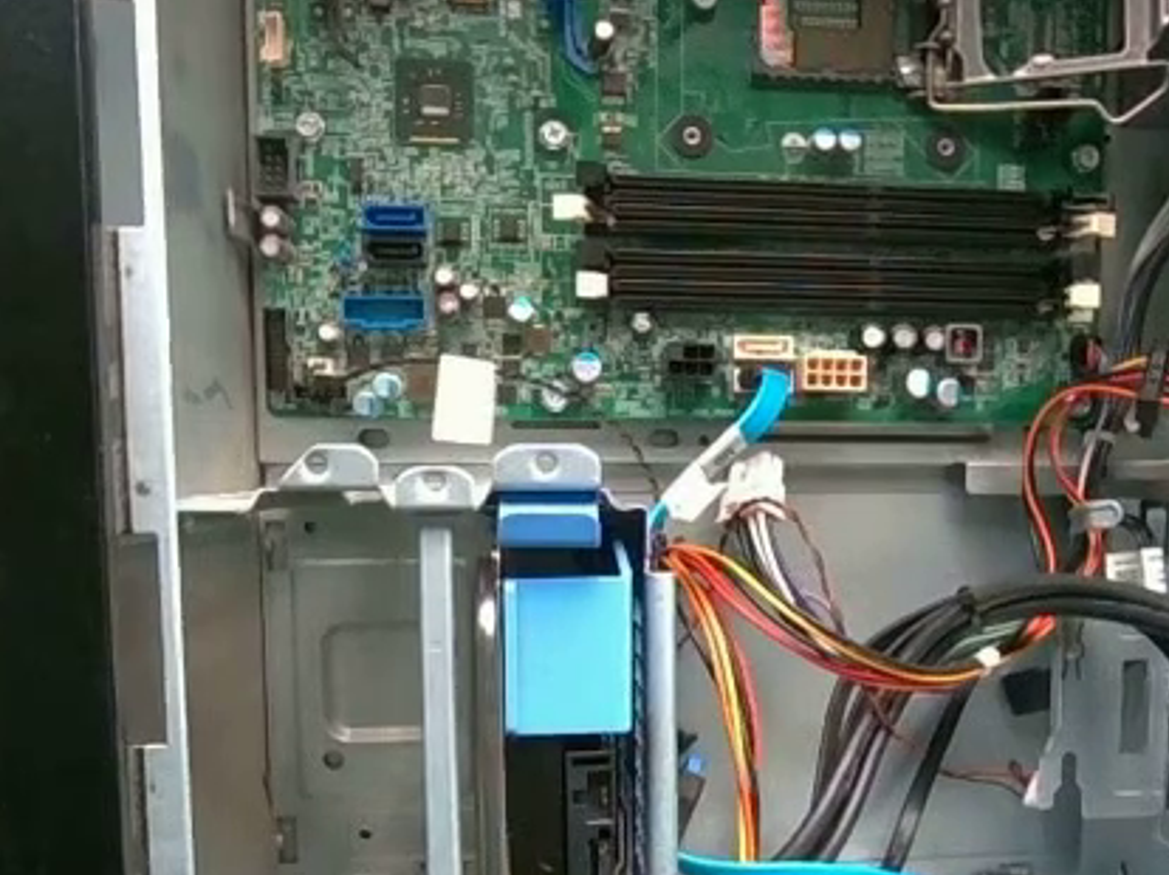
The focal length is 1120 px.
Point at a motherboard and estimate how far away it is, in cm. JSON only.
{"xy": [611, 145], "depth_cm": 31.6}
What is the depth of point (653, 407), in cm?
32.5
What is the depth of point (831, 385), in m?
0.32
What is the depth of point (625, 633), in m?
0.19
